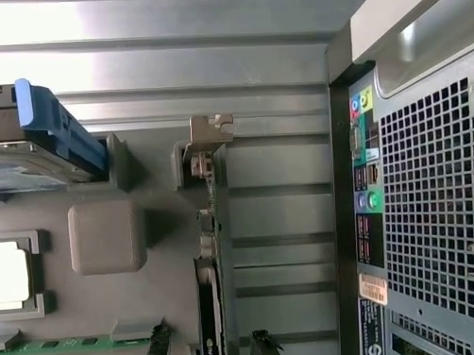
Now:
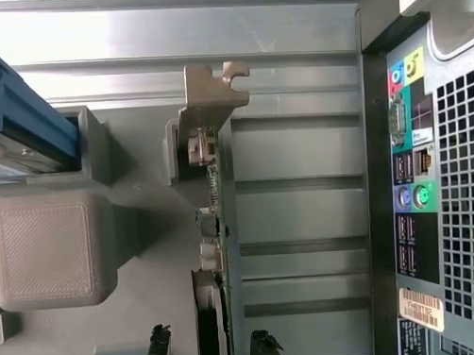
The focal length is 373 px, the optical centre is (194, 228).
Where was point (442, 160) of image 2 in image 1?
[384, 173]
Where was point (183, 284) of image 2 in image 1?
[187, 270]
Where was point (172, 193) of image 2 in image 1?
[178, 197]
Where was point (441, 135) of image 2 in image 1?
[383, 154]
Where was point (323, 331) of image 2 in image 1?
[300, 309]
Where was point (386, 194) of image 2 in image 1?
[348, 199]
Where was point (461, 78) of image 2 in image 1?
[395, 113]
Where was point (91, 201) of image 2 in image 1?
[133, 206]
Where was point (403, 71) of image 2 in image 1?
[359, 102]
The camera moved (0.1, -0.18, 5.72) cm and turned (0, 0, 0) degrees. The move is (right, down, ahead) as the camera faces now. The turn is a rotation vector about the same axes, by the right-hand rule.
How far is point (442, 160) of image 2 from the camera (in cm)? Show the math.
In image 1: (384, 173)
Lens distortion: small
Without the rotation = (384, 173) rotated by (0, 0, 0) degrees = (384, 173)
Shift in x = 384 - 442 = -58 px
Pixels from centre = 384 - 194 = 190 px
Depth = (focal length · move right - pixels from centre · move ahead) / shift = (373 · 0.1 - 190 · 5.72) / (-58) = (37.3 - 1086.8) / (-58) = -1049.5 / (-58) = 18.1 cm
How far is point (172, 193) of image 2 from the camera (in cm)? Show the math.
In image 1: (178, 197)
Lens distortion: small
Without the rotation = (178, 197) rotated by (0, 0, 0) degrees = (178, 197)
Shift in x = 178 - 172 = 6 px, too small to triangulate
Estimated depth ≈ 23.2 cm
